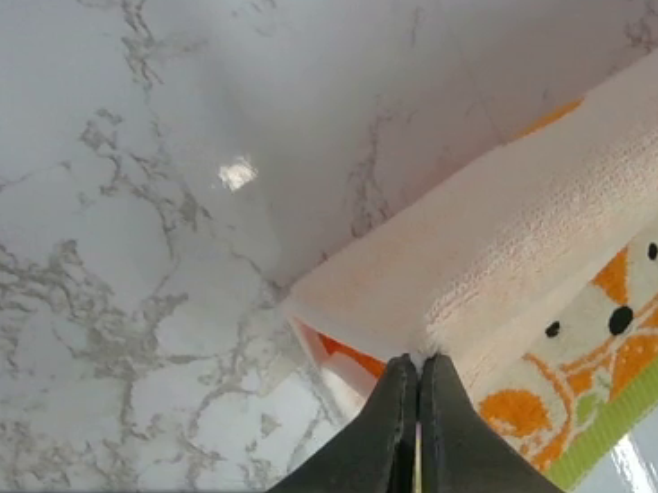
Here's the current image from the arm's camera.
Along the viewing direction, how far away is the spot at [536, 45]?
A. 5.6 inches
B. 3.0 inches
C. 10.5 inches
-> C.
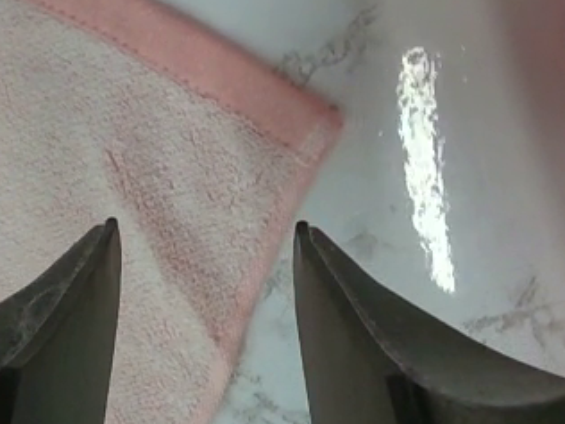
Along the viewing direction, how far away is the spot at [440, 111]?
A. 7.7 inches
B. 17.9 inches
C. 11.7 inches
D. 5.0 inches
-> A.
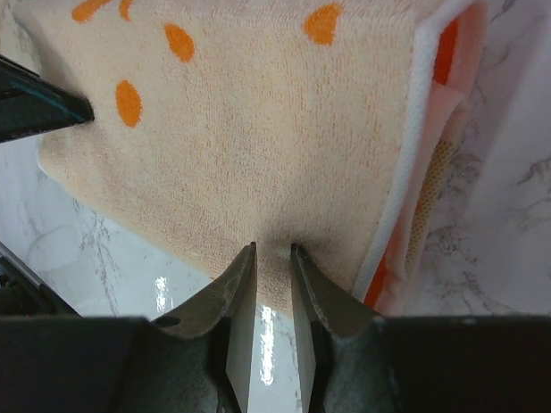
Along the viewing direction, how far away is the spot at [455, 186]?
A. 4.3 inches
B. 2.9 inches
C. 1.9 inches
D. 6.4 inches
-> A.
